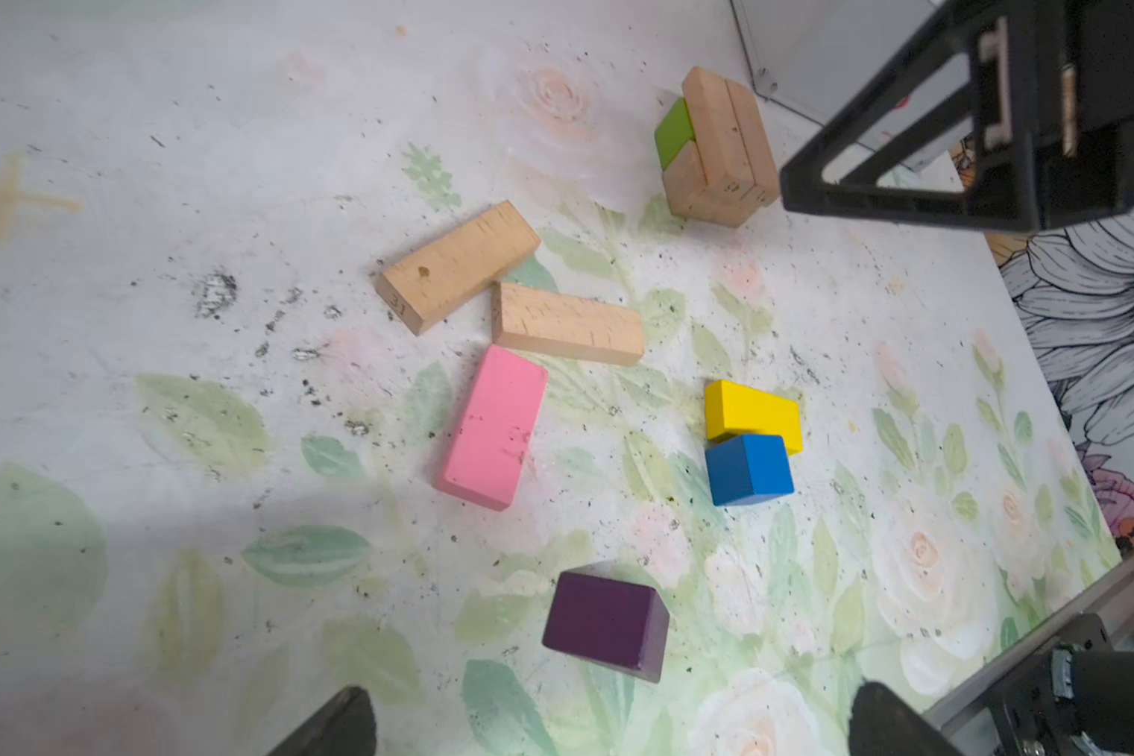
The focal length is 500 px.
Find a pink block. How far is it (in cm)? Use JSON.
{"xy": [482, 464], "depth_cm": 19.7}
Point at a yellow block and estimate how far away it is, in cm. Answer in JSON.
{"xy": [745, 411], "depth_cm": 28.0}
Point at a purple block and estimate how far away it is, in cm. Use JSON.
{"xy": [606, 625], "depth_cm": 19.8}
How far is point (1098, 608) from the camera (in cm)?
45.3
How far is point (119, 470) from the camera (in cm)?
15.5
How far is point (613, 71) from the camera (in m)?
0.336
